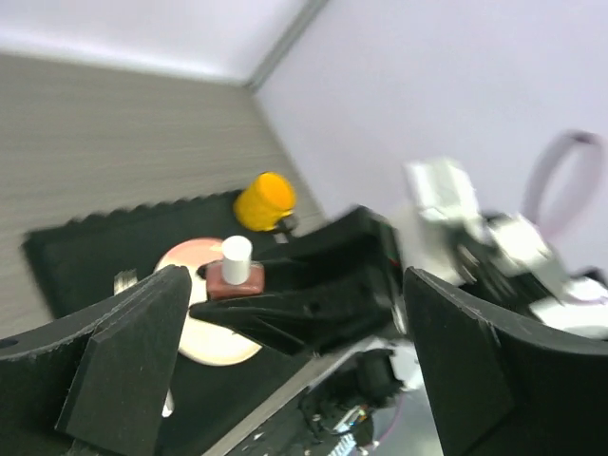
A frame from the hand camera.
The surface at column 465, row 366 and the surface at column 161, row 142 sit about 28 inches from each other.
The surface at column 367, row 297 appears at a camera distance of 8 inches.
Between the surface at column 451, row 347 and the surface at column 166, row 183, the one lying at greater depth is the surface at column 166, row 183.
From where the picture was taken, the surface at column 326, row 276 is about 10 inches away.
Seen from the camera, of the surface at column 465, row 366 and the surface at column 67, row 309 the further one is the surface at column 67, row 309.
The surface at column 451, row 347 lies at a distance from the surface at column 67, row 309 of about 19 inches.
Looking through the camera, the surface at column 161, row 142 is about 28 inches away.
